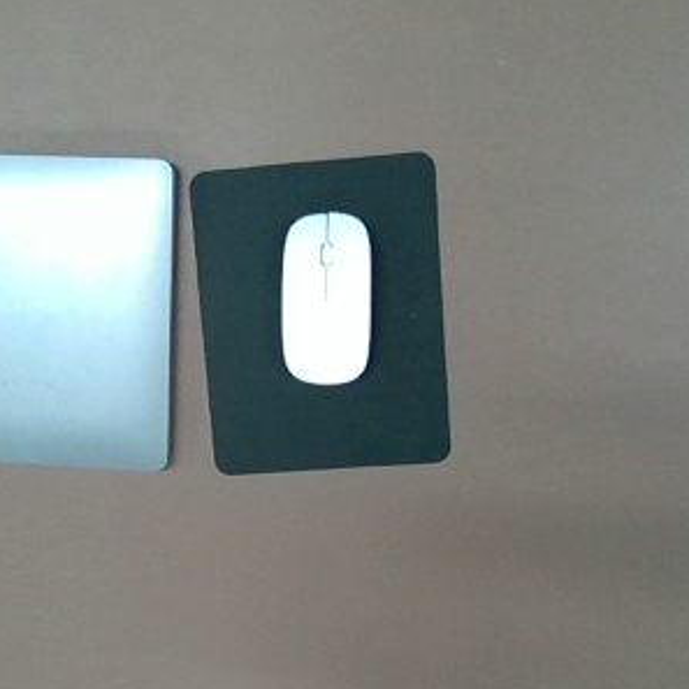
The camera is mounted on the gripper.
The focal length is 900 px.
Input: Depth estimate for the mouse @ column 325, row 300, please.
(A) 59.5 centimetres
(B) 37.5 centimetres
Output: A
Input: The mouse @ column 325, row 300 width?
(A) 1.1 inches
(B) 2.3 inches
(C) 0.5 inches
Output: B
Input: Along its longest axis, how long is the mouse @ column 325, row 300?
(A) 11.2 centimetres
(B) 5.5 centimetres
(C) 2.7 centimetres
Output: A
